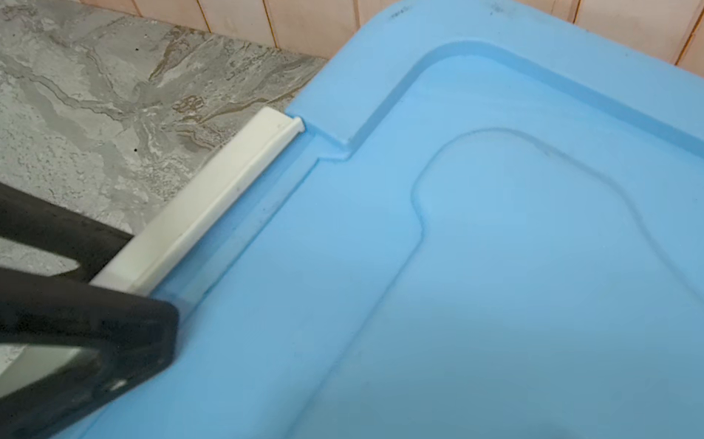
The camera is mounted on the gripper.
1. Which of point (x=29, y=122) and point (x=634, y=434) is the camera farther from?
point (x=29, y=122)
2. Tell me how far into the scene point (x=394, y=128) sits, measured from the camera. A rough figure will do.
136 mm
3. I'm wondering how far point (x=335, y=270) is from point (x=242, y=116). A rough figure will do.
287 mm
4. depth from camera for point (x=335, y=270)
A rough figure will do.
121 mm
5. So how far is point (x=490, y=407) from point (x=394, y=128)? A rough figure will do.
72 mm
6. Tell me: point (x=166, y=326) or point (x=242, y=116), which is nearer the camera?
point (x=166, y=326)
